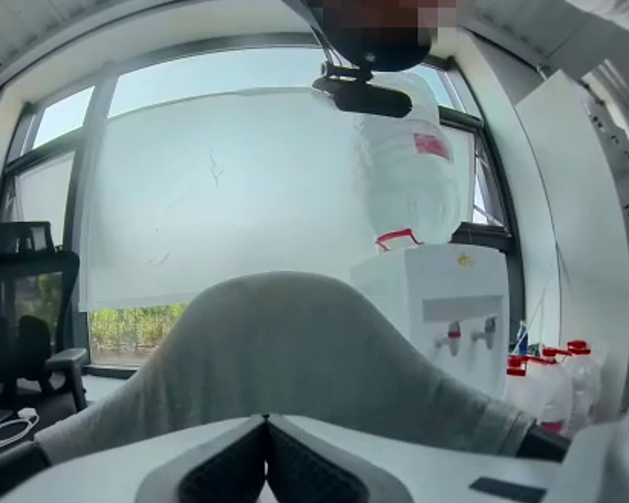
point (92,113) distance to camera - 99.8 cm
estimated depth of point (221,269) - 102.8 cm
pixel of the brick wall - brick wall not found
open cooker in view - no
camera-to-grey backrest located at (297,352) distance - 29.3 cm
